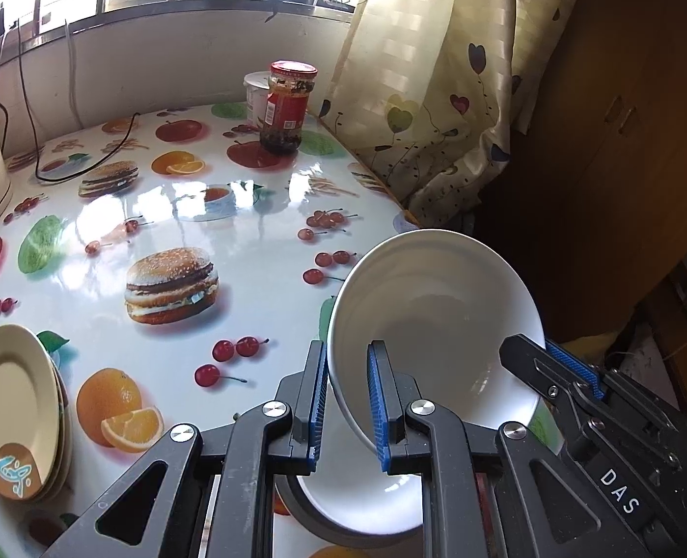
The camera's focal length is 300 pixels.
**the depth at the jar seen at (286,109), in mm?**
365

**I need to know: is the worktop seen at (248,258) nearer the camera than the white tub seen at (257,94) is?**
Yes.

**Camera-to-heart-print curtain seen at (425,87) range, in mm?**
456

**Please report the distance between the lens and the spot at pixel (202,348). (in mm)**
224

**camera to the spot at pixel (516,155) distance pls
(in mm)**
807

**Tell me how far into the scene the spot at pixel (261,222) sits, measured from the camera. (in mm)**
325

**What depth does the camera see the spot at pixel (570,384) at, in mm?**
98

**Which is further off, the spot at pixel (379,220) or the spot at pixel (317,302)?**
spot at pixel (379,220)

